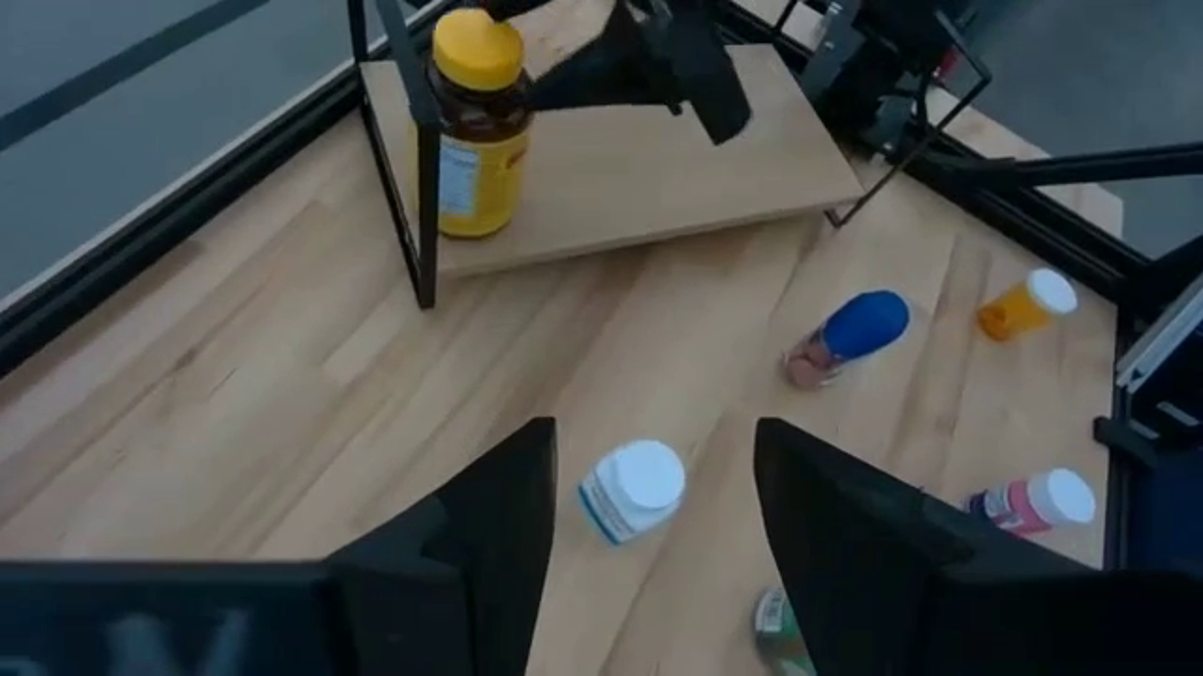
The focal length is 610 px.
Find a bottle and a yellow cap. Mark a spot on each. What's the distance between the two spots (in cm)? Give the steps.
Bottle: pixel (632, 487), depth ≈ 33.3 cm
Yellow cap: pixel (478, 44), depth ≈ 31.2 cm
Difference across the image ≈ 24.6 cm
Depth difference = 33.3 − 31.2 = 2.1 cm
Straight-line distance = √(difference across the image² + depth difference²) = √(24.6² + 2.1²) = 24.7 cm
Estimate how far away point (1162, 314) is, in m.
0.609
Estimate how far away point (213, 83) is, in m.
1.530
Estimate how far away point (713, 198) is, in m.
0.496
